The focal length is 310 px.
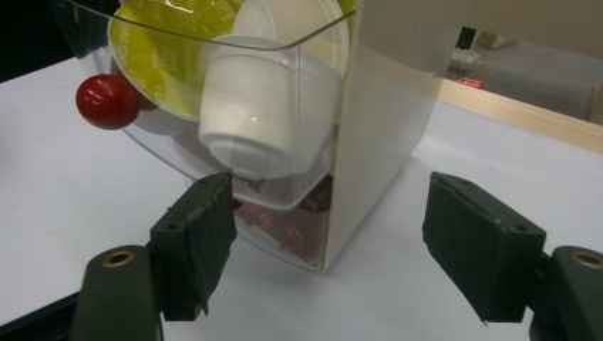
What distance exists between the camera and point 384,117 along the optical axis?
144 millimetres

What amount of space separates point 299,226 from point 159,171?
0.164 meters

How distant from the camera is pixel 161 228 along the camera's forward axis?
0.219ft

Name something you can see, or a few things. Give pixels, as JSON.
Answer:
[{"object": "top clear drawer", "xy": [214, 100]}]

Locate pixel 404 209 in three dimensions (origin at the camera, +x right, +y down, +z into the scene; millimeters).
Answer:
(81, 31, 241)

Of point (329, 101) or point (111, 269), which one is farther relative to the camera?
point (329, 101)

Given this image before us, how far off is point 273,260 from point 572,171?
0.901ft

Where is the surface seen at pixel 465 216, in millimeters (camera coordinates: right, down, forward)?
(43, 12, 79)

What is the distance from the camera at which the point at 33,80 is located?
0.375m

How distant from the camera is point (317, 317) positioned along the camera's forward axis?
0.607 feet

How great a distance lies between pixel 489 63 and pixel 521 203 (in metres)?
2.045

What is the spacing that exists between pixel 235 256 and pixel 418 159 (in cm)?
18.0

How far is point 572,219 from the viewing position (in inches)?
9.30

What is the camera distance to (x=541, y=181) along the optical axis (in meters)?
0.264

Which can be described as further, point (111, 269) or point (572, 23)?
point (572, 23)

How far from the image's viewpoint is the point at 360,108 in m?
0.113

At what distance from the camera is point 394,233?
0.226 meters

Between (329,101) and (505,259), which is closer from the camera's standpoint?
(505,259)
